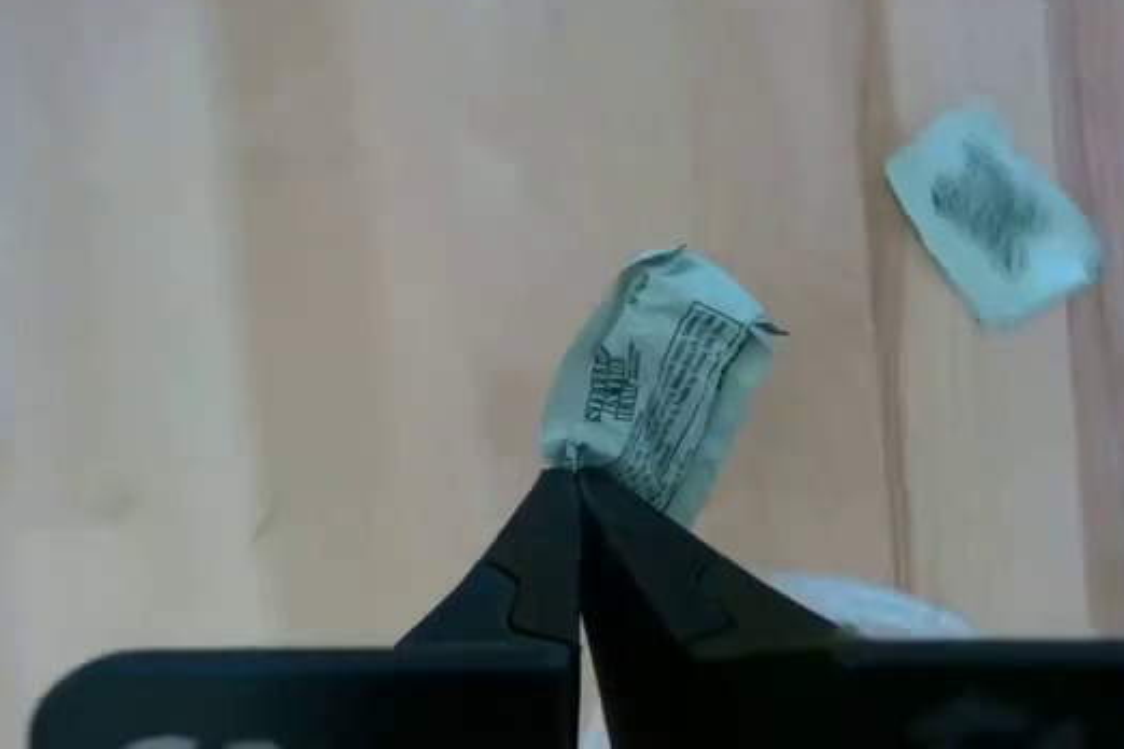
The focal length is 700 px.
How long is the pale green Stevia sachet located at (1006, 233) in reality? 5.6 cm
